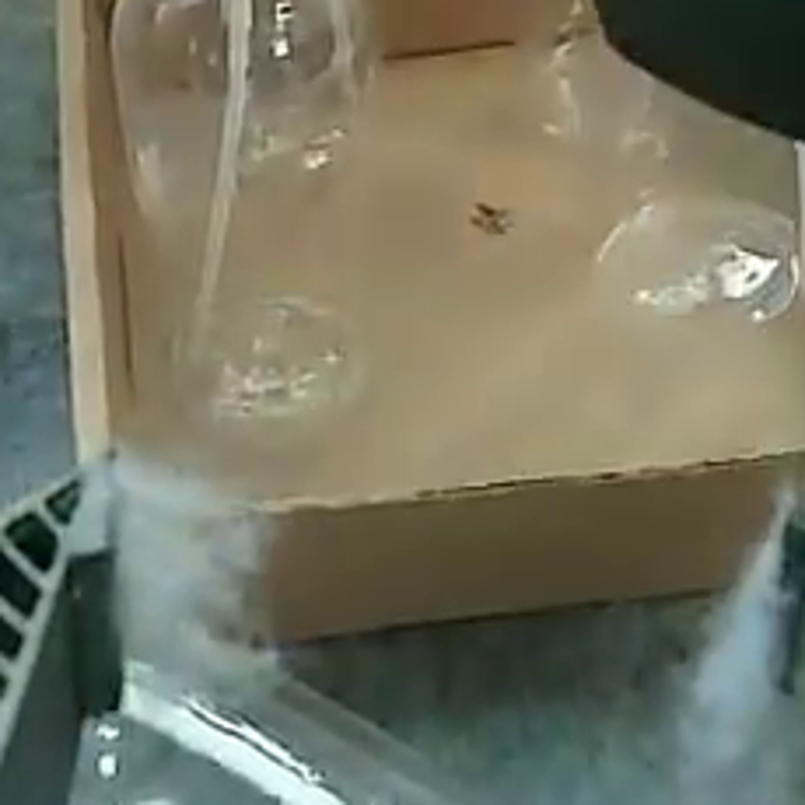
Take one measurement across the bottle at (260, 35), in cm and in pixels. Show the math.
True size ≈ 3.9 cm
Edges: (113, 35), (365, 35)
Apparent size = 365 − 113 = 252 px
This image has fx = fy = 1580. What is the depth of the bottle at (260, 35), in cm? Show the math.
Depth = focal length × true size / apparent size = 1580 × 3.9 / 252 = 24.5 cm
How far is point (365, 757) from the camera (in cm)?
24.7
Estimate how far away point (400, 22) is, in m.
0.354
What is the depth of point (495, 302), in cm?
30.9
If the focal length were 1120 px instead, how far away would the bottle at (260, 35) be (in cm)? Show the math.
Depth = focal length × true size / apparent size = 1120 × 3.9 / 252 = 17.3 cm
